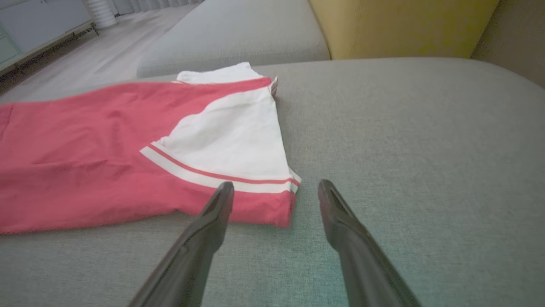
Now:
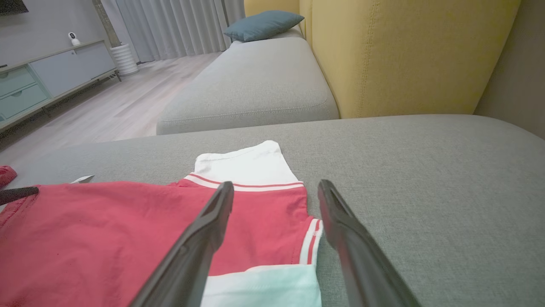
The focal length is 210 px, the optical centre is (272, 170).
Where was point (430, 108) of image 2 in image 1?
[425, 52]
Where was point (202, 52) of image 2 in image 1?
[187, 2]
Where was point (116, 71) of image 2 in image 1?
[92, 24]
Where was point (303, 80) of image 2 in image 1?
[294, 23]
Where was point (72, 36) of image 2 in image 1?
out of view
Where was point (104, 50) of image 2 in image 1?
[78, 0]
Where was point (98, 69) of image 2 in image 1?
[72, 21]
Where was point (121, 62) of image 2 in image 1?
[97, 14]
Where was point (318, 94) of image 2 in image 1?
[309, 38]
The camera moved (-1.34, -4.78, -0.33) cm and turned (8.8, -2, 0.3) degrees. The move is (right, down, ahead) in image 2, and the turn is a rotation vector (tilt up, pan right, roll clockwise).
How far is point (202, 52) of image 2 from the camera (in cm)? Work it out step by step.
Same point in image 1: (187, 2)
Lens distortion: small
Corrected for the turn = (187, 2) rotated by (-8.8, 2, -0.3) degrees = (203, 51)
Disparity in x = 203 - 202 = 1 px, too small to triangulate
Depth ~ 344.1 cm
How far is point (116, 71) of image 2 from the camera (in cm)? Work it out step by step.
Same point in image 1: (92, 24)
Lens distortion: too large to triangulate
Depth ~ 267.5 cm
